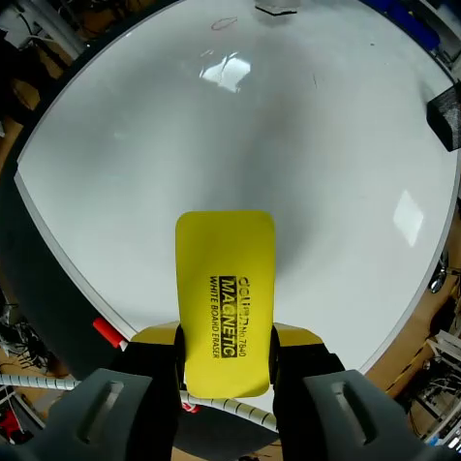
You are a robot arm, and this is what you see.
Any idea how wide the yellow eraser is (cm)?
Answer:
4.3
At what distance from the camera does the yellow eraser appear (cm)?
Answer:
9.1
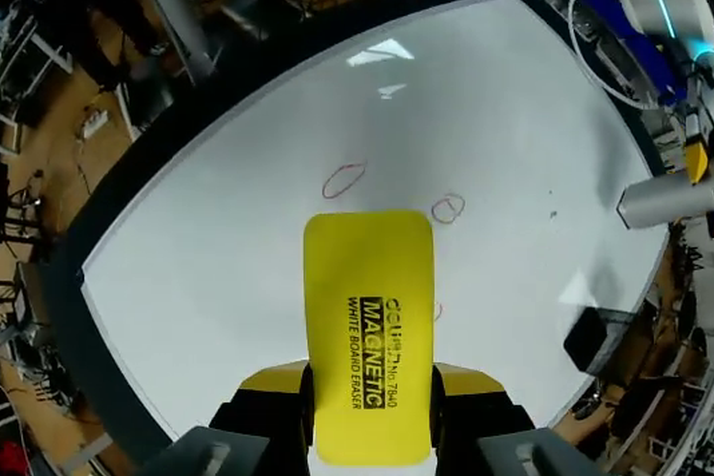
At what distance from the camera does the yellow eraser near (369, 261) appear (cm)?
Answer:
9.4
